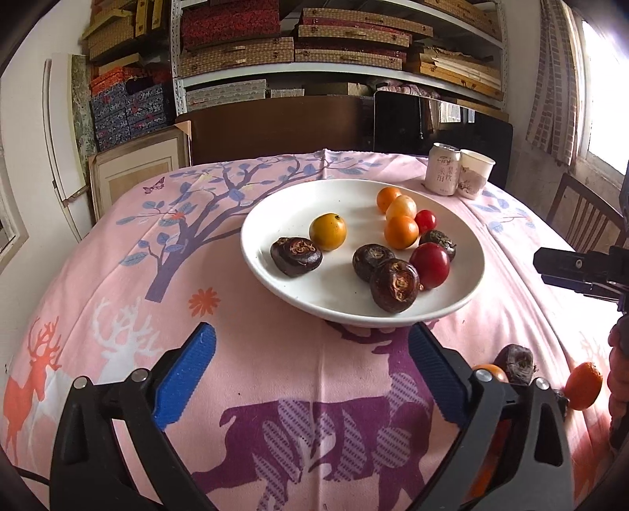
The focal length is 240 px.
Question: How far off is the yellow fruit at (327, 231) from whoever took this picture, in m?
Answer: 0.230 m

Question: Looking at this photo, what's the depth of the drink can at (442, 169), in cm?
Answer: 36.3 cm

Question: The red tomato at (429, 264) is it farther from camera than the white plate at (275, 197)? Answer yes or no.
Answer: no

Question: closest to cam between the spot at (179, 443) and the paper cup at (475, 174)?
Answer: the spot at (179, 443)

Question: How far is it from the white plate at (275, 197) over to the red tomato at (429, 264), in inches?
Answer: 7.8 in

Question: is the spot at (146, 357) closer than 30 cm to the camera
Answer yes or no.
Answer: yes

